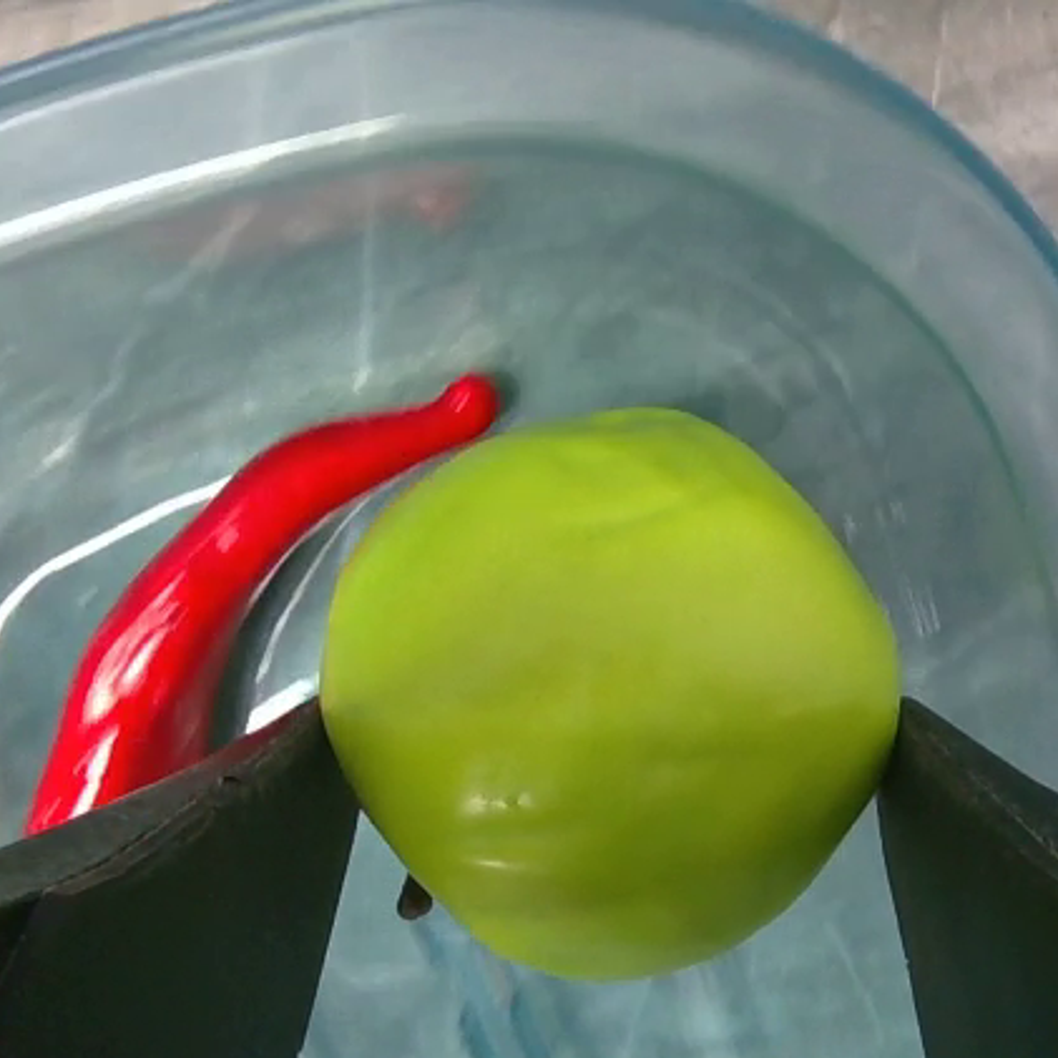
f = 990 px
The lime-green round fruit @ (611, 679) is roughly 6.7 cm across.
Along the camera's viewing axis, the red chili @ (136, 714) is 17.5 cm out.
